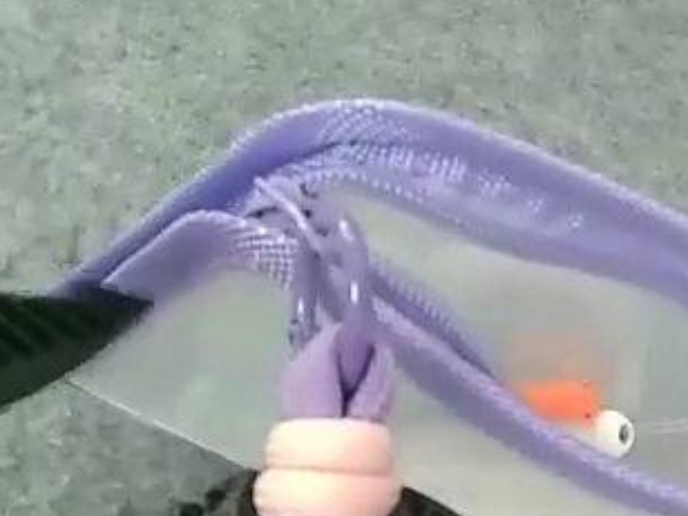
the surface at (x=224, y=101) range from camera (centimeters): 40.9
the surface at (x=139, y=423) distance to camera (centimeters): 35.0
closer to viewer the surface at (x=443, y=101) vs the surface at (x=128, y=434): surface at (x=128, y=434)
